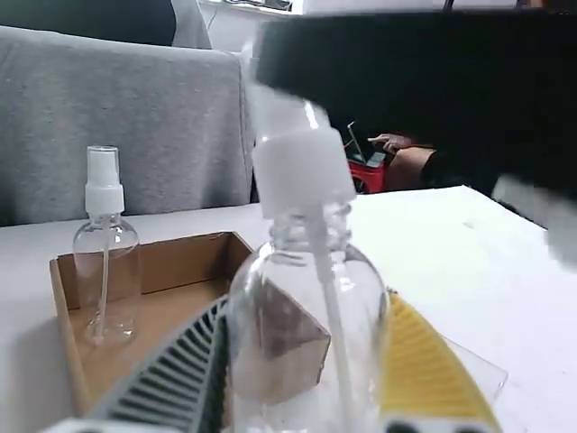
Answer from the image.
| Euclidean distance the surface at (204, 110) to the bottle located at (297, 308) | 394 mm |
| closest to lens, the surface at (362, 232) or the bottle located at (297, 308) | the bottle located at (297, 308) |
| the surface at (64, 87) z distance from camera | 381 mm |
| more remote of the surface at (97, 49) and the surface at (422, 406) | the surface at (97, 49) |
